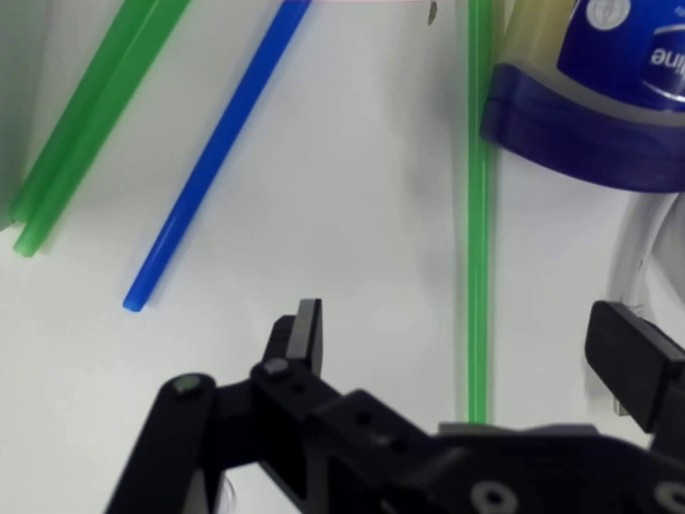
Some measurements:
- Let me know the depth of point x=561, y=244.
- 18.8 cm
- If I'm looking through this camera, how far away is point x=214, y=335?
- 21.3 cm
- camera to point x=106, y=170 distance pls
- 19.4 cm
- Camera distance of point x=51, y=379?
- 22.8 cm
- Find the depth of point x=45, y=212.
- 19.9 cm
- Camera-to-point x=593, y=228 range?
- 18.5 cm
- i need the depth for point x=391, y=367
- 21.1 cm
